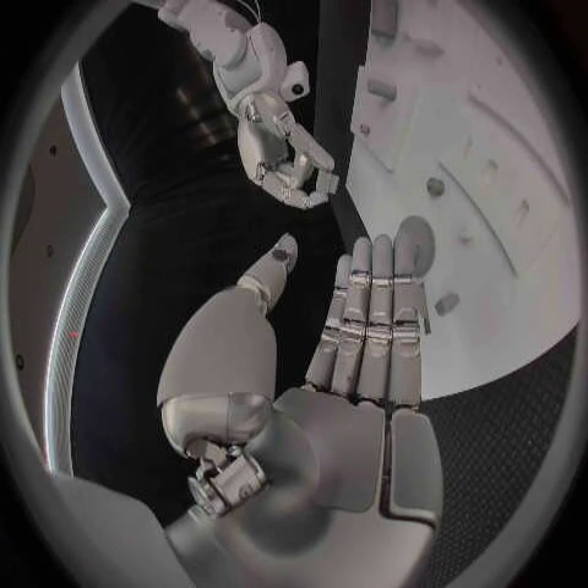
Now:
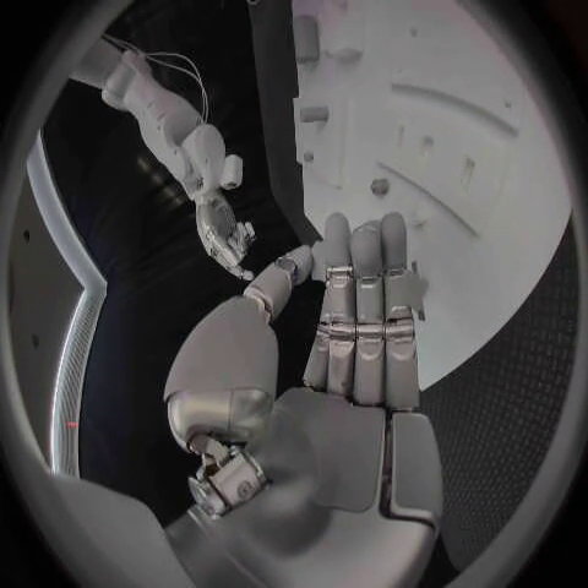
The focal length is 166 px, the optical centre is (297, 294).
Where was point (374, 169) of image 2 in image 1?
[434, 168]
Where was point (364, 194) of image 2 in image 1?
[417, 188]
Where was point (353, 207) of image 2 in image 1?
[401, 196]
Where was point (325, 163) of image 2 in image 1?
[381, 142]
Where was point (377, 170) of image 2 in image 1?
[437, 170]
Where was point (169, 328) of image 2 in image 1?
[186, 262]
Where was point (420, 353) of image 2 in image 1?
[433, 362]
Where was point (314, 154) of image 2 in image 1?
[371, 129]
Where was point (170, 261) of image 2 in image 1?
[197, 197]
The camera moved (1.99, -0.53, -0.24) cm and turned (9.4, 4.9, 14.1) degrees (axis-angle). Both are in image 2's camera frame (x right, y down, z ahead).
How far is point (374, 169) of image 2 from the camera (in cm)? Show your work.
Same point in image 1: (434, 168)
Lens distortion: too large to triangulate
Depth ≈ 15.3 cm
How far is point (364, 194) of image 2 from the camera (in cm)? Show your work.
Same point in image 1: (417, 188)
Lens distortion: too large to triangulate
Depth ≈ 18.4 cm
